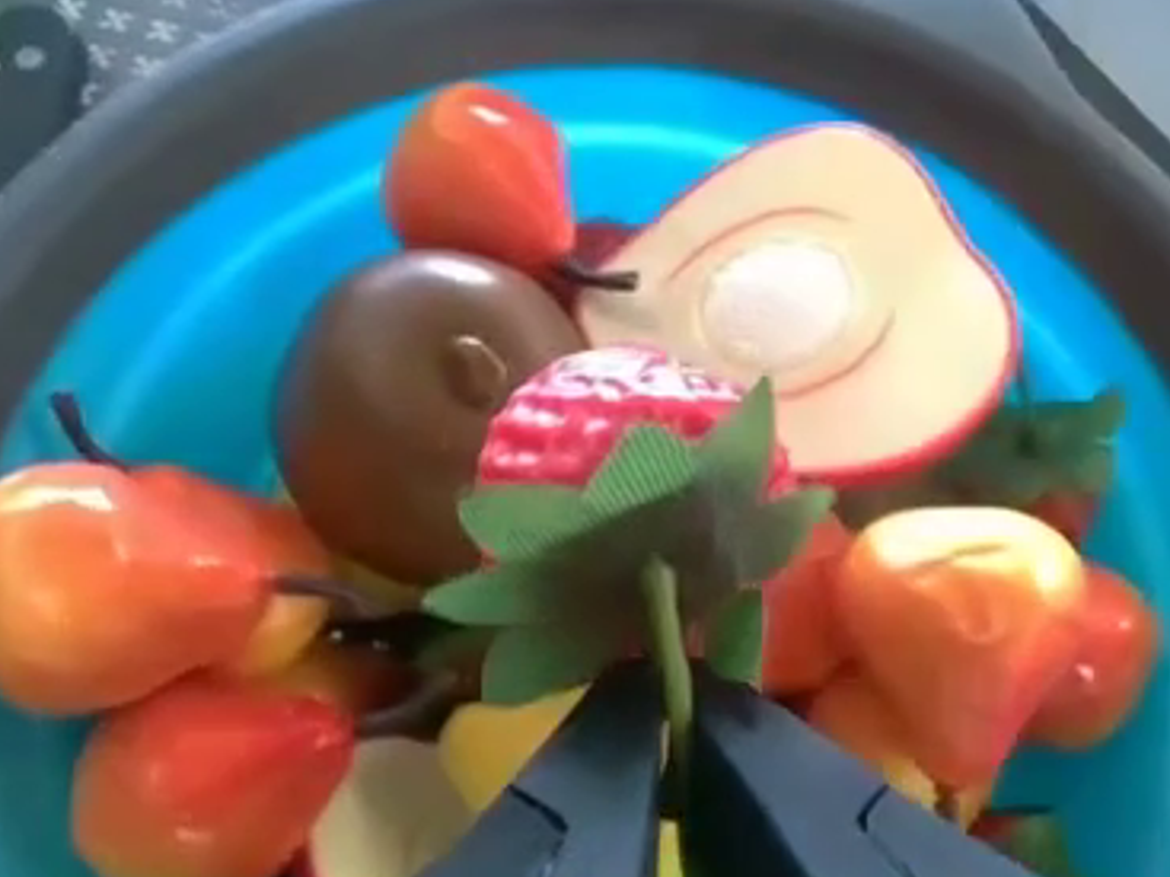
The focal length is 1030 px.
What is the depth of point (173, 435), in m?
0.156
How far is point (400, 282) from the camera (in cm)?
14.2
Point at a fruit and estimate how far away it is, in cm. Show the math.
Position in the image: (215, 760)
Opposite edges: (79, 773), (313, 821)
Size in pixels = sqrt((313 - 79)^2 + (821 - 773)^2) = 239 px
True size: about 3.0 cm
Distance from the camera = focal length * true size / size in pixels = 1030 * 3.0 / 239 = 12.9 cm
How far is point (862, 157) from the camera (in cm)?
14.8
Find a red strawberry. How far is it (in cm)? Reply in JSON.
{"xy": [604, 390], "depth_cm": 11.1}
